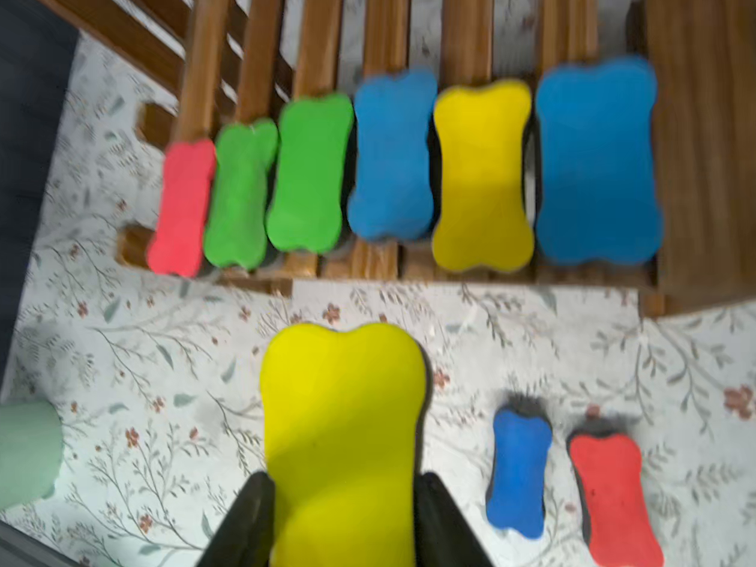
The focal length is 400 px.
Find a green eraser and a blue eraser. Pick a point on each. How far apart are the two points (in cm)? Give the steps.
Green eraser: pixel (248, 144), depth ≈ 22.0 cm
Blue eraser: pixel (600, 216), depth ≈ 14.8 cm
Difference in the image plane ≈ 15.4 cm
Depth difference = 22.0 - 14.8 = 7.2 cm
Distance = √(difference in the image plane² + depth difference²) = √(15.4² + 7.2²) = 17.0 cm
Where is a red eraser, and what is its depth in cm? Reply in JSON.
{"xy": [608, 456], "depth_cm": 25.4}
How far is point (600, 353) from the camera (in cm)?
28.5
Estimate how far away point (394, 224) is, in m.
0.180
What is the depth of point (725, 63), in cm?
15.8
